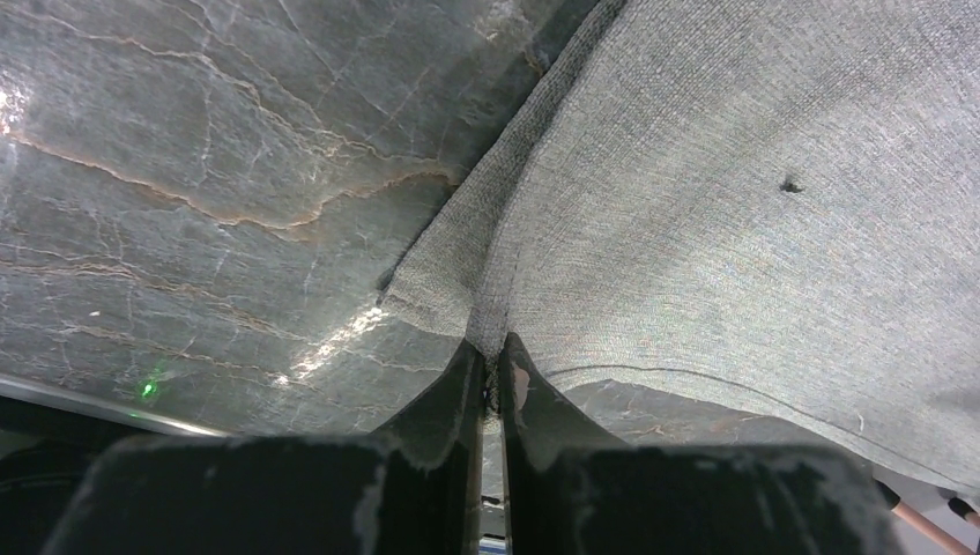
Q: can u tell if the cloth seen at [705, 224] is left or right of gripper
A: Right.
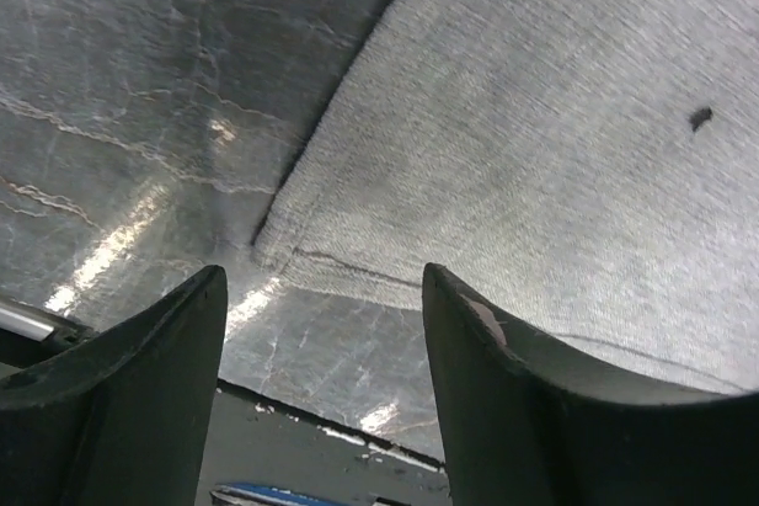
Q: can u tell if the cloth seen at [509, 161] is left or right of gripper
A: Right.
